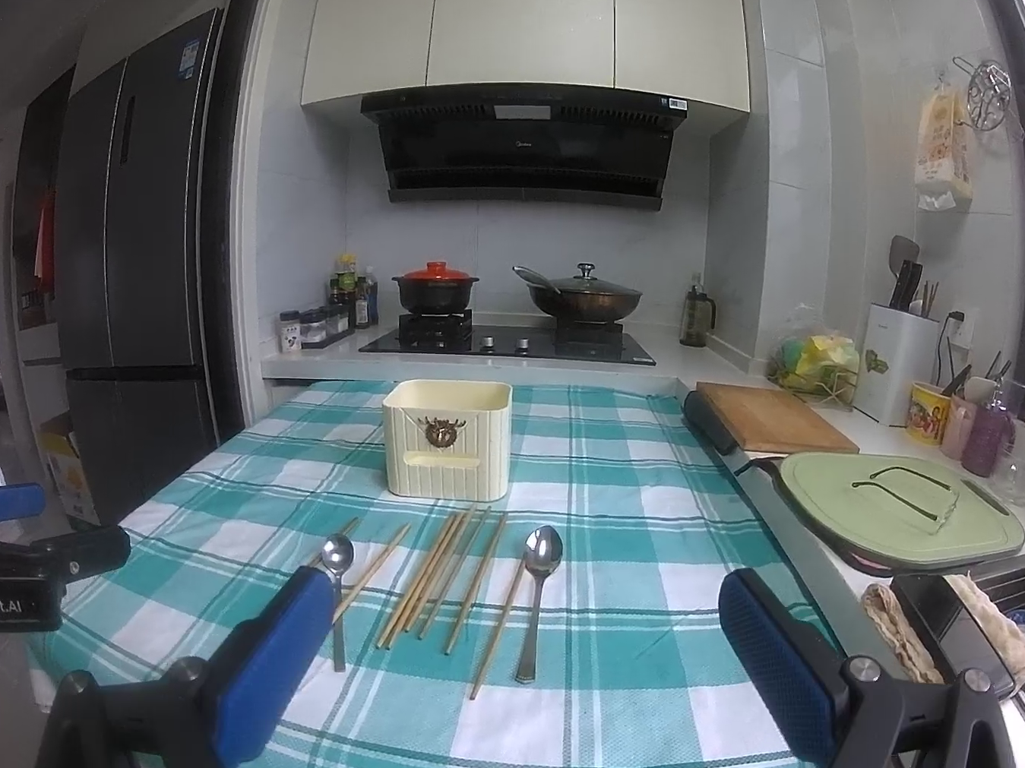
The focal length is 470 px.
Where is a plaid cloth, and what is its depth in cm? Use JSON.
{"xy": [644, 760], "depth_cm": 25.7}
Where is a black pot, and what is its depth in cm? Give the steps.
Location: (438, 290)
Edge pixels: (398, 288), (471, 288)
Span in pixels = 471 - 398 = 73 px
Actual span ≈ 20.4 cm
Depth = focal length × actual span / span in pixels = 470 × 20.4 / 73 = 131.3 cm
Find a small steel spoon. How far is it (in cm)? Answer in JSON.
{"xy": [542, 548], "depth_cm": 47.5}
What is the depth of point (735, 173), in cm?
110.9
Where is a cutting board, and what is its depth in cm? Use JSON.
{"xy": [767, 421], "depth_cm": 69.5}
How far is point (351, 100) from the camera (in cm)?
101.5
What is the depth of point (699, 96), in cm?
93.2
